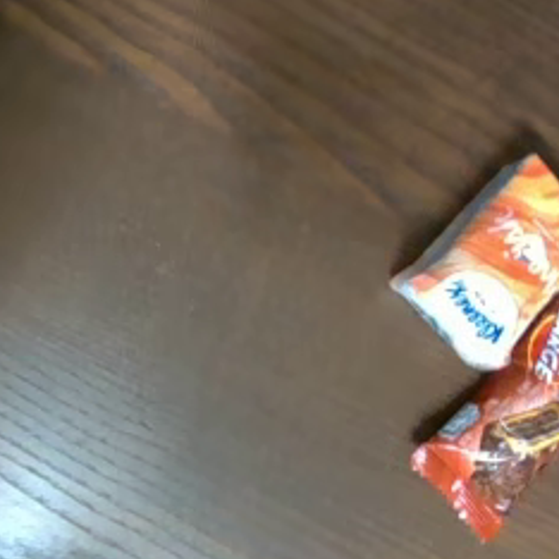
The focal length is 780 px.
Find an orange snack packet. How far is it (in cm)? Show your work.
Pixel: (524, 242)
Edge pixels: (459, 217), (546, 305)
Size in the image = √((546 - 459)² + (305 - 217)²) = 124 px
True size ≈ 4.8 cm
Depth = focal length × true size / size in the image = 780 × 4.8 / 124 = 30.2 cm
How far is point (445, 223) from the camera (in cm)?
33.2
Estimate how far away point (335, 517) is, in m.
0.34
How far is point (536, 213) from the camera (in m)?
0.30
